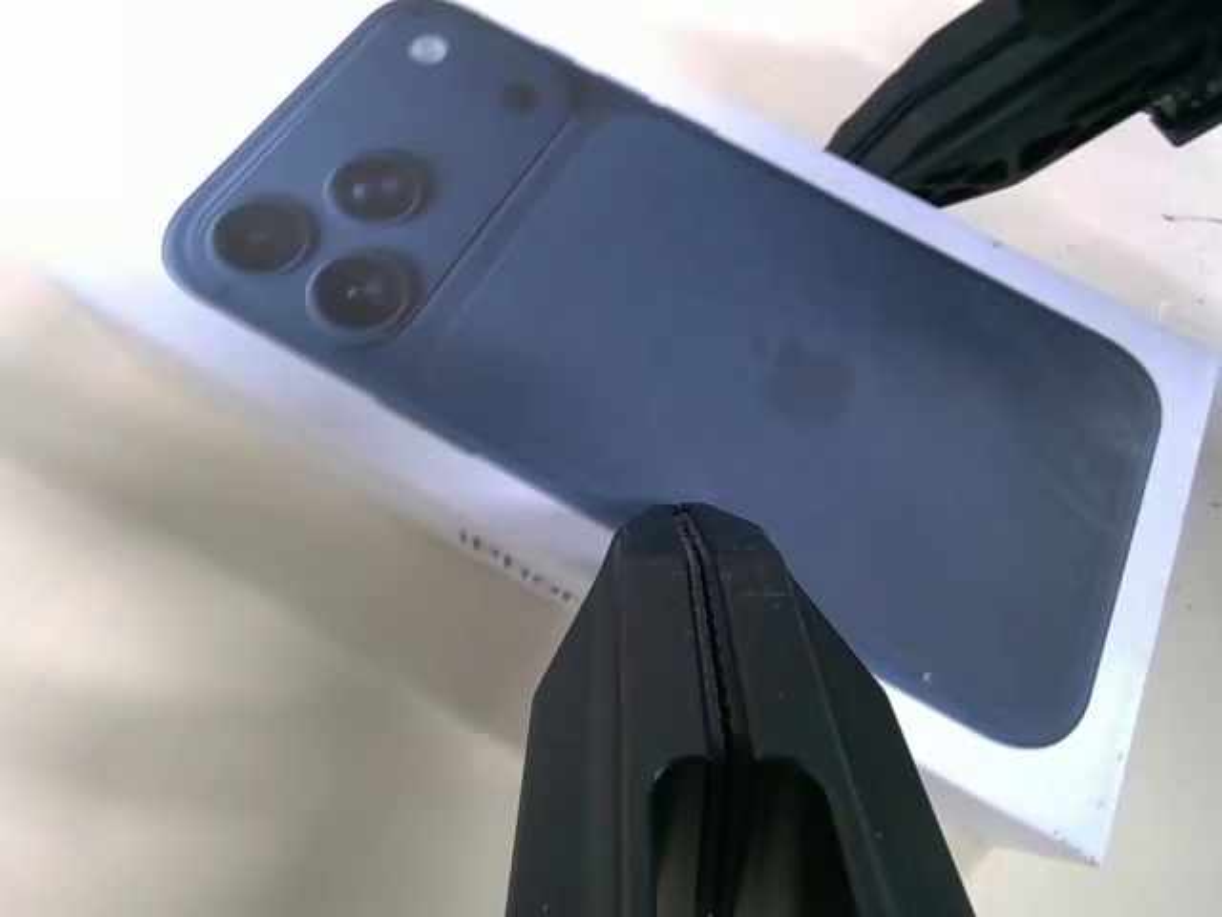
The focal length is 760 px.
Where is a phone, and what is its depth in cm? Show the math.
Position in the image: (566, 277)
Edge pixels: (273, 112), (1120, 578)
Span in the image = √((1120 − 273)² + (578 − 112)²) = 967 px
Real span ≈ 14.8 cm
Distance from the camera = focal length × real span ÷ span in the image = 760 × 14.8 ÷ 967 = 11.6 cm
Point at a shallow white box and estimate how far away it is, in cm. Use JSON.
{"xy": [1020, 797], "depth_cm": 9.4}
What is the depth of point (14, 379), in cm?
12.0
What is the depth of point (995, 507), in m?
0.11
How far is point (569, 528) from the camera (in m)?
0.10
